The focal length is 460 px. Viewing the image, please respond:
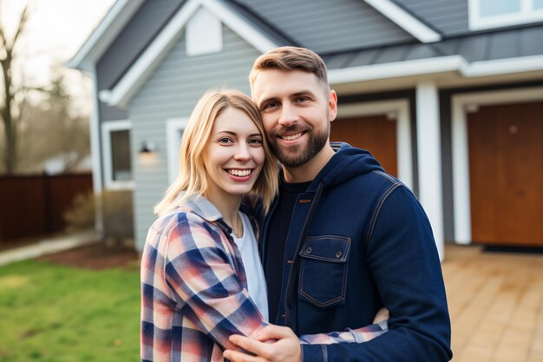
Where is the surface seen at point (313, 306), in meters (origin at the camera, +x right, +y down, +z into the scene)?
(0.14, 0.41, 1.51)

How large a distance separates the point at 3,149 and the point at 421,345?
21.3 meters

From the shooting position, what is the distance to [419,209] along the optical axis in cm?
147

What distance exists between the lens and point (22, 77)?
1667cm

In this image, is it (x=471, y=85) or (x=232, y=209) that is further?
(x=471, y=85)

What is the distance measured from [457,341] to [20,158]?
20.0 m

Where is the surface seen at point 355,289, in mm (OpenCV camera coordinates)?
(268, 347, 1474)

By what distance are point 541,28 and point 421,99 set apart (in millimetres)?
2205

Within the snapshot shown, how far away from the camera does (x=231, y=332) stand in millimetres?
1360

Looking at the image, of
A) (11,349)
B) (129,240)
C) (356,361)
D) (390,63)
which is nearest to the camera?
(356,361)

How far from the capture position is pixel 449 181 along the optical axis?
26.0 feet

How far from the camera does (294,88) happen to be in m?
1.65

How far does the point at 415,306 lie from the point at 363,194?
15.2 inches

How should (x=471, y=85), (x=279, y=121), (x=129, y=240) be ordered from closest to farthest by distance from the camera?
(x=279, y=121) < (x=471, y=85) < (x=129, y=240)

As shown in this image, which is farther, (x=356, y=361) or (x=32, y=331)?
(x=32, y=331)

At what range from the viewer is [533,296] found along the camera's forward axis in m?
4.96

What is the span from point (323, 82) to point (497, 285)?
186 inches

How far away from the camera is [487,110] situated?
7.65 metres

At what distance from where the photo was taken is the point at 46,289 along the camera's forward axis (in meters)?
7.11

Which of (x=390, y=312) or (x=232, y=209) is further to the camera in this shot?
(x=232, y=209)

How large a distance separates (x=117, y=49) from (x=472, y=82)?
7.87 m

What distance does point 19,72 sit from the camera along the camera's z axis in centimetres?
1662

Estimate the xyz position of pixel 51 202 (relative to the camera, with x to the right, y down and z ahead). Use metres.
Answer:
(-6.36, 0.63, 13.33)
